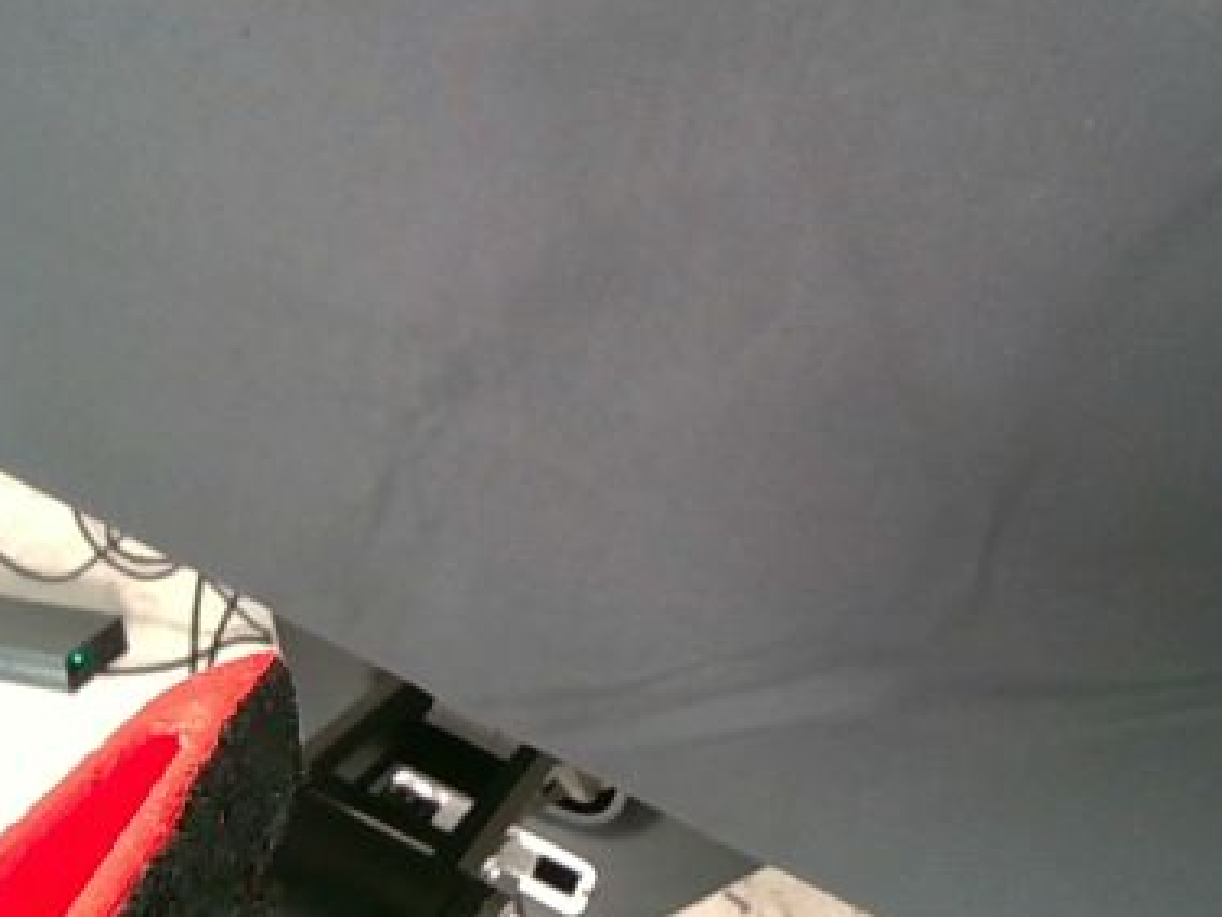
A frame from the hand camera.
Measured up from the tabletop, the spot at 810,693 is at 0mm.
